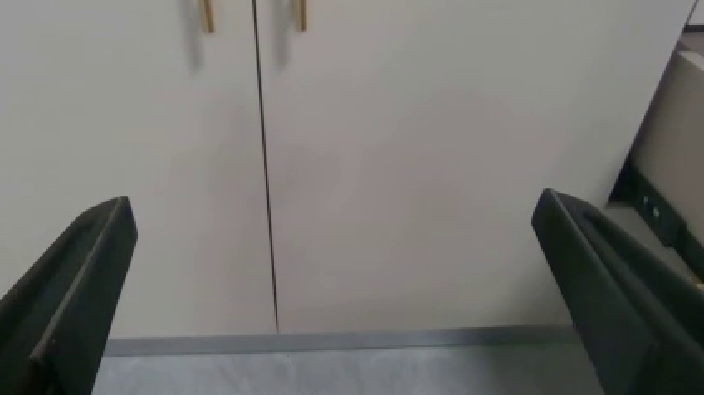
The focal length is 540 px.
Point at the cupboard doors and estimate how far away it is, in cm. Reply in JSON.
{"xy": [434, 128], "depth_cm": 56.0}
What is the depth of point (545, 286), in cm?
72.3
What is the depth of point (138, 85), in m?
0.520
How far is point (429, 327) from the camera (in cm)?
77.2
